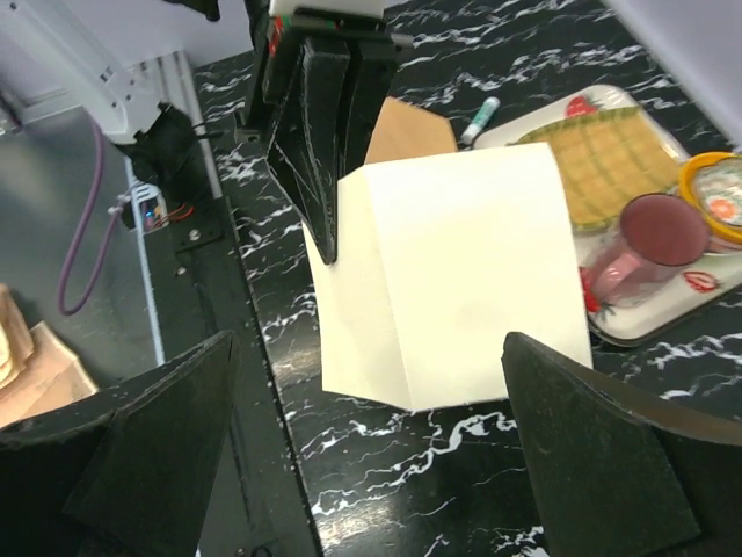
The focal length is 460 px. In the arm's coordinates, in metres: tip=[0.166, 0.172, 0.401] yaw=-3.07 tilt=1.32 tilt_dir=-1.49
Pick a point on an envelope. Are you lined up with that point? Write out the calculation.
Envelope: pixel (457, 258)
Going straight down, the gripper lands at: (383, 406)
Offset right in the image ≈ 0.041 m
Offset up in the image ≈ 0.063 m
Image right, in the arm's axes = (cos(yaw), sin(yaw)) = (cos(-3.07), sin(-3.07)) = (-0.997, -0.072)
Image up, in the arm's axes = (-sin(yaw), cos(yaw)) = (0.072, -0.997)
Move = offset right × image right + offset up × image up = 0.041 × (-0.997, -0.072) + 0.063 × (0.072, -0.997) = (-0.036, -0.066) m
Target = tip + move = (0.166, 0.172) + (-0.036, -0.066) = (0.130, 0.106) m
Length of the move = √((-0.036)² + (-0.066)²) = 0.075 m
Lined up (within 0.02 m)? 0.075 ≥ 0.02, so no
